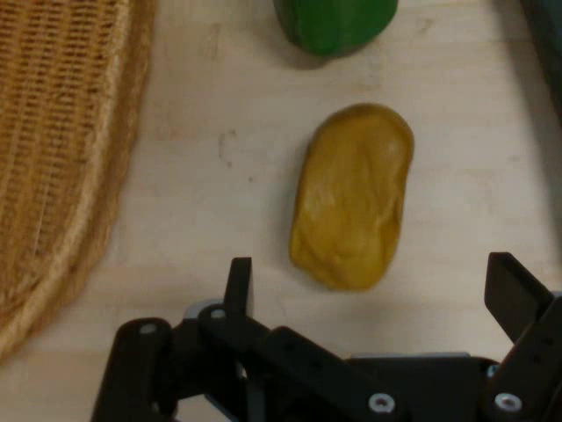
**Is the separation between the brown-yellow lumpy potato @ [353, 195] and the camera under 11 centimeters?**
no

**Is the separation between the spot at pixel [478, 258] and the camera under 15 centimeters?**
no

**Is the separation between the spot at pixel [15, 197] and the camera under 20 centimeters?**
no

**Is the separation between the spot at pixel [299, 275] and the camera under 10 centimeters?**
no

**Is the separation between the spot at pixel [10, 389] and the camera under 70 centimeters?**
yes

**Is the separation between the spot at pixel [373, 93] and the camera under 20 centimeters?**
no

